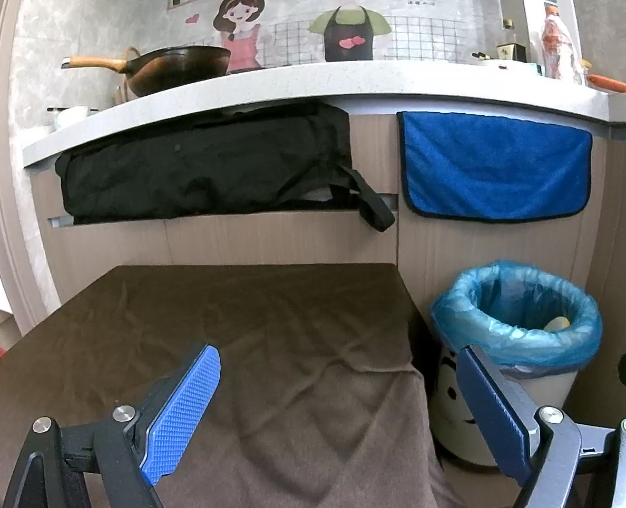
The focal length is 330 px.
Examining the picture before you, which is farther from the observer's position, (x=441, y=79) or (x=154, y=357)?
(x=441, y=79)

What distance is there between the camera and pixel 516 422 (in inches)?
2.45

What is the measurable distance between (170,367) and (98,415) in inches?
4.05

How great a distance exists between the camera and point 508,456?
60 millimetres

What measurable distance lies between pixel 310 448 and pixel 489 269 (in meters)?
0.412

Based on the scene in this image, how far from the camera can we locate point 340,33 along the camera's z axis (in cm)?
88.0

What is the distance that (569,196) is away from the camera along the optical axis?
16.72 inches

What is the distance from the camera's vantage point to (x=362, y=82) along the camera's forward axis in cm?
42.2

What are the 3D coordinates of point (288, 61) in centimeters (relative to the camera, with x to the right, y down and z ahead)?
(-9.2, -63.8, 94.4)

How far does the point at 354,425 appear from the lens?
239 millimetres

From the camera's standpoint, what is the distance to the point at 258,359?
331 millimetres

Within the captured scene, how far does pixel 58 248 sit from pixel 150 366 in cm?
63.8

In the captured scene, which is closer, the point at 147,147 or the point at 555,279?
the point at 555,279

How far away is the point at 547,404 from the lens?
1.054 feet

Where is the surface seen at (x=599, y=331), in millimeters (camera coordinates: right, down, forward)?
(367, 102, 288)

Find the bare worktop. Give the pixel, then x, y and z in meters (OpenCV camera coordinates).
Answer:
(256, 310), at (-0.076, 0.076, 0.429)

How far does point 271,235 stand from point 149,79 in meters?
0.551

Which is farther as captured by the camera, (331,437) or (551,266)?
(551,266)

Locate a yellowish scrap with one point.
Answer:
[558,323]
